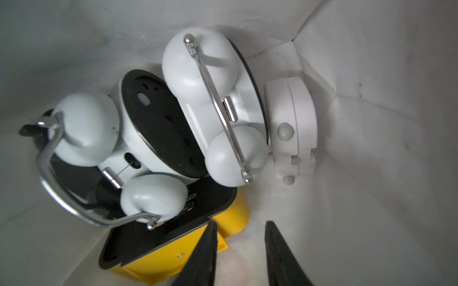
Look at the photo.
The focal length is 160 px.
[request] Determine the left-right offset of the white twin-bell alarm clock at column 215, row 106 from the fingertips. Reply in plain English.
[reply] 14 millimetres to the left to line up with the white twin-bell alarm clock at column 215, row 106.
[request] Does the TCP fall short of the white twin-bell alarm clock at column 215, row 106 after 10 millimetres along its heading? Answer yes or no.
[reply] yes
[request] need the TCP aimed at the white twin-bell alarm clock at column 215, row 106, camera frame up or down? Answer in a sentence.
[reply] Go up to aim at the white twin-bell alarm clock at column 215, row 106.
